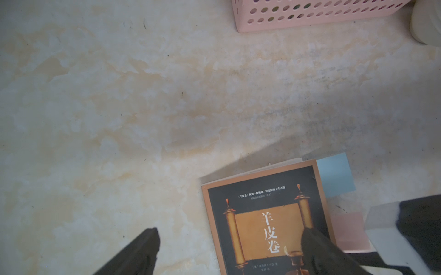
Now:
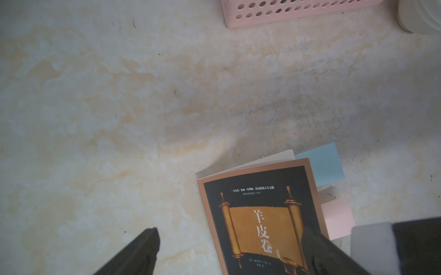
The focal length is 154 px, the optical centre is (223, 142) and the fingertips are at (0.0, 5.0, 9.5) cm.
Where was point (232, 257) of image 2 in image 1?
[235, 267]
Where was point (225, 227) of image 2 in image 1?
[229, 236]
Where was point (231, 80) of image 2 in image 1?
[240, 84]
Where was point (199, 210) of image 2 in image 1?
[202, 216]
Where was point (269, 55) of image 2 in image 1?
[280, 61]
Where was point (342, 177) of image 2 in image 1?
[352, 190]
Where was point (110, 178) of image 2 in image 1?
[111, 180]
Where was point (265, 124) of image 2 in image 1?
[273, 130]
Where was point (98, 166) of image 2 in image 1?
[100, 166]
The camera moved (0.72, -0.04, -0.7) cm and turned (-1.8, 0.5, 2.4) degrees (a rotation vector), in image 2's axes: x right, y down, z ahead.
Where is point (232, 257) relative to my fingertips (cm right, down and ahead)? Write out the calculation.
In image 1: (235, 267)
Lens distortion: small
With the camera's turn undone = (235, 267) rotated by (1.8, -0.5, -2.4) degrees = (238, 259)
Disparity in x = 238 - 232 = 6 px, too small to triangulate
Depth ≈ 20.1 cm
Right of the camera ≈ 1.1 cm
Down from the camera ≈ 14.1 cm
From the fingertips = (right, down, depth) - fingertips = (1.1, 14.1, 20.1) - (0.0, 5.0, 9.5) = (1.1, 9.1, 10.6) cm
Is that point where the fingertips would close? no
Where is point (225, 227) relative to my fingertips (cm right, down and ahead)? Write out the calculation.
In image 1: (229, 236)
Lens distortion: small
With the camera's turn undone = (229, 236) rotated by (1.8, -0.5, -2.4) degrees = (231, 229)
Disparity in x = 231 - 225 = 6 px, too small to triangulate
Depth ≈ 19.9 cm
Right of the camera ≈ 0.3 cm
Down from the camera ≈ 10.3 cm
From the fingertips = (right, down, depth) - fingertips = (0.3, 10.3, 19.9) - (0.0, 5.0, 9.5) = (0.3, 5.3, 10.4) cm
Is that point where the fingertips would close? no
